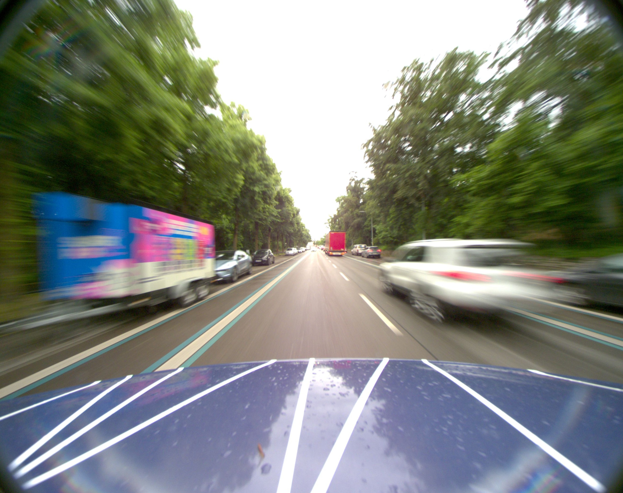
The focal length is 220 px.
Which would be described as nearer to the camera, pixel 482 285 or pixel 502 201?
pixel 482 285

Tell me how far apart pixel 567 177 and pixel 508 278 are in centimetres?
1124

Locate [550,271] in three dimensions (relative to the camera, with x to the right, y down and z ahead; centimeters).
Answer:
(311, 30, 286)

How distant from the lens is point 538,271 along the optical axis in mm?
2814

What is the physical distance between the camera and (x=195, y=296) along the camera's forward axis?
21.0ft

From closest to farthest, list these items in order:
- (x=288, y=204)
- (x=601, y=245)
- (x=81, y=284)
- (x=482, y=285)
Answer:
(x=482, y=285)
(x=81, y=284)
(x=601, y=245)
(x=288, y=204)

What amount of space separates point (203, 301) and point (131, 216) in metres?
3.27

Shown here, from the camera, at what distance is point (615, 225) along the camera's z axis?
11327 mm

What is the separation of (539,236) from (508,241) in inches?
65.9

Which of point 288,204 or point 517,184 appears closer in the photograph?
point 517,184

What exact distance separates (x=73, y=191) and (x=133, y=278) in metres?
13.4

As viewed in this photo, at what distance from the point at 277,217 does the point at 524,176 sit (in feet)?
96.0

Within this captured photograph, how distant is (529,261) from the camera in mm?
3007

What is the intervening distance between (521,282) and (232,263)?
10087 mm

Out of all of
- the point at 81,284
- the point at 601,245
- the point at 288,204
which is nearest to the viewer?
the point at 81,284

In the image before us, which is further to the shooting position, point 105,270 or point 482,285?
point 105,270

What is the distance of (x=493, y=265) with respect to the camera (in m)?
3.08

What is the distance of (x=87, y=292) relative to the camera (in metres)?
4.50

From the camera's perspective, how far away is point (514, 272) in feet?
9.55

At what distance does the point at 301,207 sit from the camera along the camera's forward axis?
42.8 m

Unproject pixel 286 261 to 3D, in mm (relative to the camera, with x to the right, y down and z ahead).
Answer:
(-3054, 1454, 25872)

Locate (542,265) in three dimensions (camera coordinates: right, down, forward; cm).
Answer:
(305, 21, 290)

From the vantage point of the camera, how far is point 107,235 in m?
4.50
